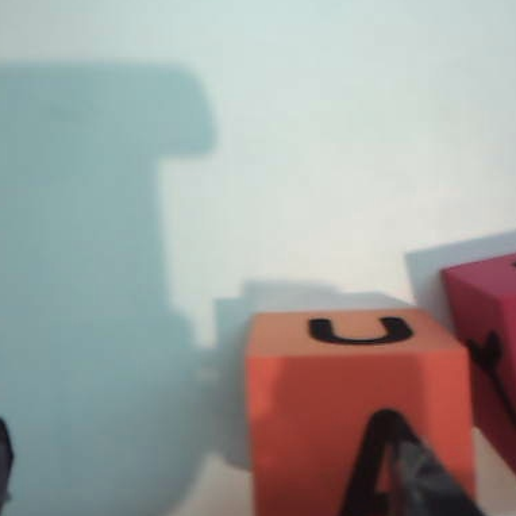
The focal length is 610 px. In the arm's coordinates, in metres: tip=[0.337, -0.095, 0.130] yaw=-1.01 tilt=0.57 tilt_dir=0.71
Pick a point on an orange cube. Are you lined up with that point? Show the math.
Orange cube: at (323, 369)
Spot straight below the gripper: (234, 374)
Offset right in the picture ≈ 0.020 m
Offset up in the picture ≈ 0.002 m
Picture right, in the arm's axes = (cos(yaw), sin(yaw)) = (cos(-1.01), sin(-1.01)) = (0.532, -0.847)
Picture up, in the arm's axes = (-sin(yaw), cos(yaw)) = (0.847, 0.532)
Move = offset right × picture right + offset up × picture up = 0.020 × (0.532, -0.847) + 0.002 × (0.847, 0.532) = (0.012, -0.016) m
Target = tip + move = (0.337, -0.095) + (0.012, -0.016) = (0.349, -0.111) m
Length of the move = √(0.012² + (-0.016)²) = 0.02000 m
Lined up (within 0.02 m)? 0.02000 ≥ 0.02, so no
